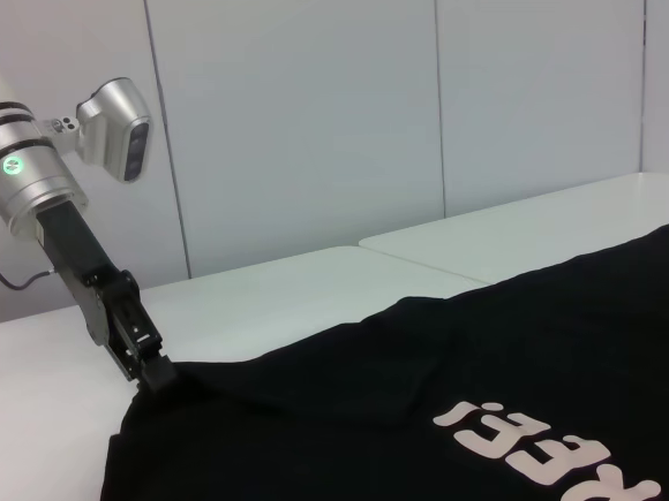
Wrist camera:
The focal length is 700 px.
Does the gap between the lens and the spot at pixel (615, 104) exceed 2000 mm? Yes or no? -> No
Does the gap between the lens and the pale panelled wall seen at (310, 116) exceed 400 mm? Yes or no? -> Yes
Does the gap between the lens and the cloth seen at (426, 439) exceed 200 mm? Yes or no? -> Yes
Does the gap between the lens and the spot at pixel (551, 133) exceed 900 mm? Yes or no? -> Yes
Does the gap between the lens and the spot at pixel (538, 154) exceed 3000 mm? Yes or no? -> No
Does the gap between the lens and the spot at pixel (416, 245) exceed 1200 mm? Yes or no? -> No
